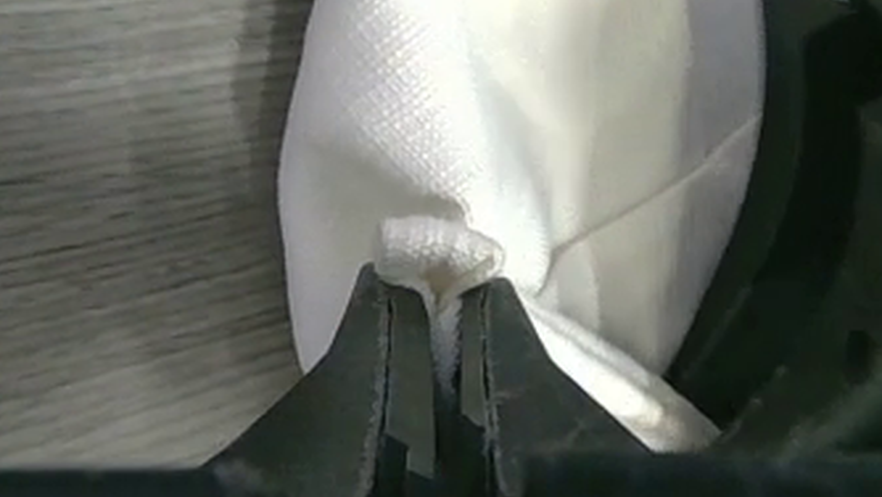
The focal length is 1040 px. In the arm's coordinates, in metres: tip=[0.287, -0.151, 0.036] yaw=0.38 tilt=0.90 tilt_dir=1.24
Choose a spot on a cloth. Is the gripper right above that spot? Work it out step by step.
Cloth: at (529, 101)
Where the gripper would land: (335, 247)
Gap right in the image ≈ 0.035 m
Gap up in the image ≈ 0.022 m
Image right, in the arm's axes = (cos(yaw), sin(yaw)) = (cos(0.38), sin(0.38)) = (0.929, 0.371)
Image up, in the arm's axes = (-sin(yaw), cos(yaw)) = (-0.371, 0.929)
Move = gap right · image right + gap up · image up = 0.035 · (0.929, 0.371) + 0.022 · (-0.371, 0.929) = (0.024, 0.033) m
New position = tip + move = (0.287, -0.151) + (0.024, 0.033) = (0.311, -0.118) m
Distance to move = √(0.024² + 0.033²) = 0.041 m
Lined up (within 0.02 m)? 0.041 ≥ 0.02, so no
